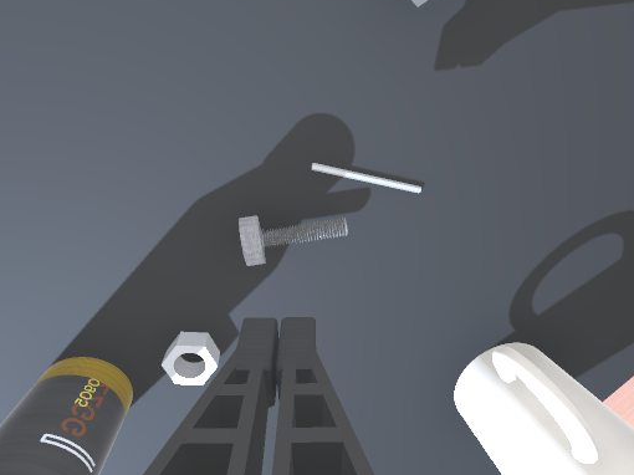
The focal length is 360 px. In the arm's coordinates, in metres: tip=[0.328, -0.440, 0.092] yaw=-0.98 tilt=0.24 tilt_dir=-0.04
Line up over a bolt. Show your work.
Bolt: at (302, 231)
Where the gripper would land: (271, 244)
Gap right in the picture ≈ 0.015 m
Gap up in the picture ≈ 0.007 m
Picture right, in the arm's axes = (cos(yaw), sin(yaw)) = (cos(-0.98), sin(-0.98)) = (0.557, -0.830)
Picture up, in the arm's axes = (-sin(yaw), cos(yaw)) = (0.830, 0.557)
Move = gap right × picture right + gap up × picture up = 0.015 × (0.557, -0.830) + 0.007 × (0.830, 0.557) = (0.014, -0.009) m
Goal = tip + move = (0.328, -0.440) + (0.014, -0.009) = (0.342, -0.449) m
Distance to move = √(0.014² + (-0.009)²) = 0.017 m
Already lined up (within 0.02 m)? 0.017 < 0.02, so yes
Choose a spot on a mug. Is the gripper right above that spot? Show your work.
Mug: at (581, 471)
Where the gripper would land: (271, 244)
Gap right in the picture ≈ 0.134 m
Gap up in the picture ≈ -0.093 m
Picture right, in the arm's axes = (cos(yaw), sin(yaw)) = (cos(-0.98), sin(-0.98)) = (0.557, -0.830)
Picture up, in the arm's axes = (-sin(yaw), cos(yaw)) = (0.830, 0.557)
Move = gap right × picture right + gap up × picture up = 0.134 × (0.557, -0.830) + (-0.093) × (0.830, 0.557) = (-0.003, -0.163) m
Goal = tip + move = (0.328, -0.440) + (-0.003, -0.163) = (0.325, -0.603) m
Distance to move = √((-0.003)² + (-0.163)²) = 0.163 m
Lined up (within 0.02 m)? 0.163 ≥ 0.02, so no
